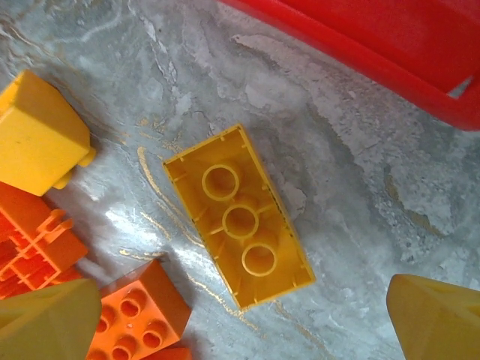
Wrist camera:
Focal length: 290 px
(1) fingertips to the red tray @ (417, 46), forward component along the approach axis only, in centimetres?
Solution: ~1.8 centimetres.
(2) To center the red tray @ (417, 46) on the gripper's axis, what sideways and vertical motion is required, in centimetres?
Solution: 4.7 centimetres right / 7.1 centimetres up.
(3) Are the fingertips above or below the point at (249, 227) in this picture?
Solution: Below.
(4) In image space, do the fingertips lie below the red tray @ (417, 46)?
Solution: Yes.
